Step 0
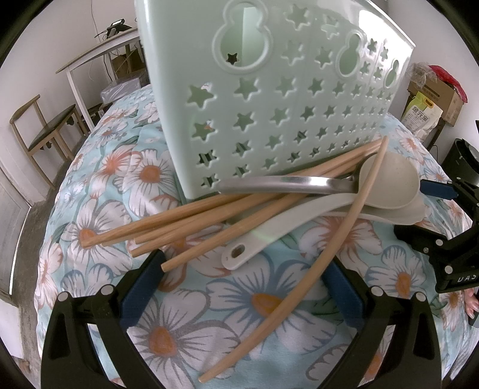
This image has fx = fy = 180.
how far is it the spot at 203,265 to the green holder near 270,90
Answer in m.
0.097 meters

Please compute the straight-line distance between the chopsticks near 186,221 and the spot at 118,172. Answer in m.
0.091 meters

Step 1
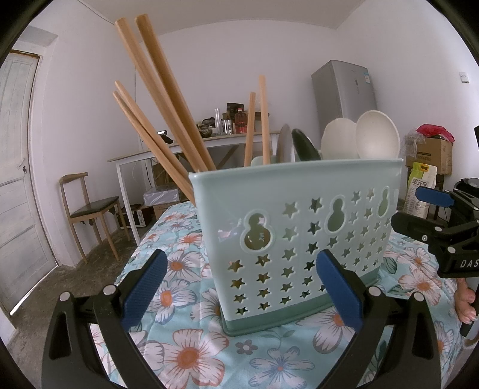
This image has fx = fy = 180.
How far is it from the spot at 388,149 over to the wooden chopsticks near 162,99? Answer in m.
0.180 meters

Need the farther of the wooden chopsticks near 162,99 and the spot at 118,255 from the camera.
the spot at 118,255

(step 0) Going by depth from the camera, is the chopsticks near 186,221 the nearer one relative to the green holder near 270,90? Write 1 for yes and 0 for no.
0

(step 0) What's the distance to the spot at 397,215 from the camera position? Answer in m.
0.091 meters

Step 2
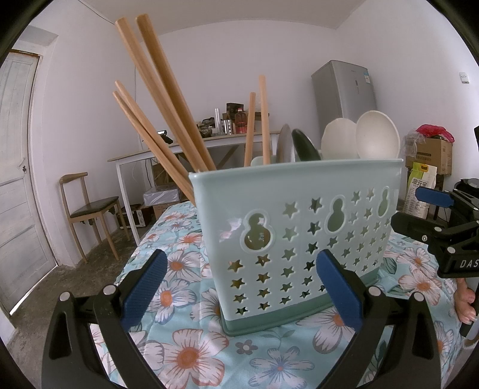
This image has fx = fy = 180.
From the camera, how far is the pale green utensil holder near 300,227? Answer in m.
0.111 meters

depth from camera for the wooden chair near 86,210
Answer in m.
1.011 meters

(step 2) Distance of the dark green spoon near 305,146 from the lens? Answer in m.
0.113 meters

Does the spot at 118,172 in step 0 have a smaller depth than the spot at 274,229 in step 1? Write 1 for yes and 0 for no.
0

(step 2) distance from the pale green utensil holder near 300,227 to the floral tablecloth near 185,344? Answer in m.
0.135 meters

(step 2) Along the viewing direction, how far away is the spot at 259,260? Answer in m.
0.114 meters

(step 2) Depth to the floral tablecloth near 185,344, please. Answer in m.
0.118 meters

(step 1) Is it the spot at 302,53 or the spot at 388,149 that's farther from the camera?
the spot at 302,53

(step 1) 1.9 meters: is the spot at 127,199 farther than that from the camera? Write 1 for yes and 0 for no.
0

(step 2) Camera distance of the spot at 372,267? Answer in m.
0.148 meters

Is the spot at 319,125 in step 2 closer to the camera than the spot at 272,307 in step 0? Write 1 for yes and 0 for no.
0

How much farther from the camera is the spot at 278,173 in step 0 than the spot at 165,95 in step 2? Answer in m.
0.051 meters

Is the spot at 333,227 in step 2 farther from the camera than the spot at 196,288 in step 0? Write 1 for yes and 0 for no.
1

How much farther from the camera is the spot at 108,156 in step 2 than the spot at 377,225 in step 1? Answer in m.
1.440 meters

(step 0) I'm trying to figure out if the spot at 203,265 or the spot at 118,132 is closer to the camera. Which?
the spot at 203,265

